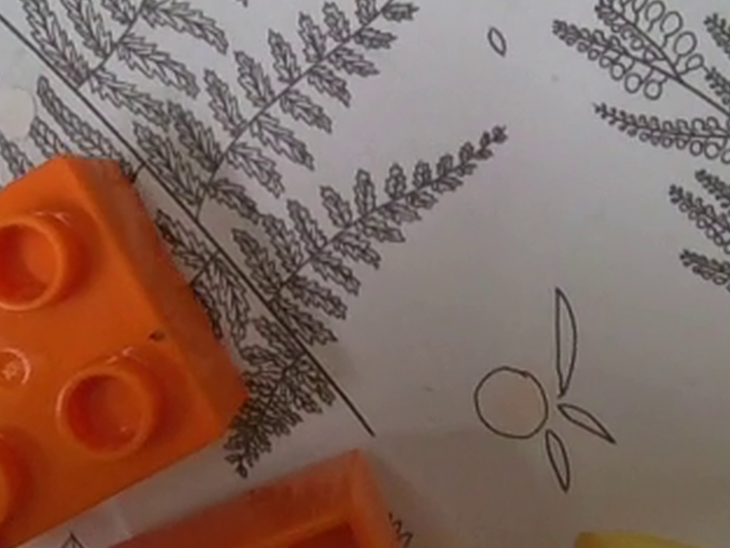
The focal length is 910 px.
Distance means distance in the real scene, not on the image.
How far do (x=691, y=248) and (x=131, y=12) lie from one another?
0.226ft

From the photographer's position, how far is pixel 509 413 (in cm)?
10.7

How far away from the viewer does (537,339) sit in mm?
106

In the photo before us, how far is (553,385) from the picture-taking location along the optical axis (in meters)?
0.11

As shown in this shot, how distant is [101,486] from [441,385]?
4.0 centimetres

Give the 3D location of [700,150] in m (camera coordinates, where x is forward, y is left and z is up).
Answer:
(0.104, -0.037, 0.014)

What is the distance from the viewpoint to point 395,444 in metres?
0.11

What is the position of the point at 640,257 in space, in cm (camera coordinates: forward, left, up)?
(10.5, -3.0, 0.2)

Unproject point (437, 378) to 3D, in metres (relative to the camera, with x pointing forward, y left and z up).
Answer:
(0.106, -0.008, -0.012)

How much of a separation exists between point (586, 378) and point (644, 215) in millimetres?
19

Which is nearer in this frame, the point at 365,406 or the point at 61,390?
the point at 61,390

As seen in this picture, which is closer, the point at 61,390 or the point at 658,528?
the point at 61,390

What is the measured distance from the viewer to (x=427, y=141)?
0.10m

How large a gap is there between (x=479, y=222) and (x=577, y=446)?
28 mm

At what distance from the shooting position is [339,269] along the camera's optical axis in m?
0.10

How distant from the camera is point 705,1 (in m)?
0.10

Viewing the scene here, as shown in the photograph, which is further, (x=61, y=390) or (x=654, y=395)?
(x=654, y=395)

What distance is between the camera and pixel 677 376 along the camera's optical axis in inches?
4.18

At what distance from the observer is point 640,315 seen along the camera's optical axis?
0.346 ft

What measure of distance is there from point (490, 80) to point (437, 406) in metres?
0.04
